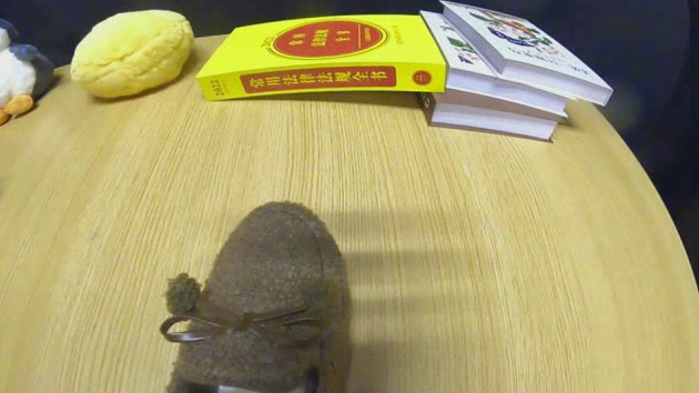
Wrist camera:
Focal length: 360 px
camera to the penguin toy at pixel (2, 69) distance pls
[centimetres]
34.7
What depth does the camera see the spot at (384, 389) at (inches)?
7.6
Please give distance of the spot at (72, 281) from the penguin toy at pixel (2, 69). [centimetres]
47.3
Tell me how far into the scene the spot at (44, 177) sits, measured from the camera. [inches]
12.1
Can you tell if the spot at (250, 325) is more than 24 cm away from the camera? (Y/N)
N
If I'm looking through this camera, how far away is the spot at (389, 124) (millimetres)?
350
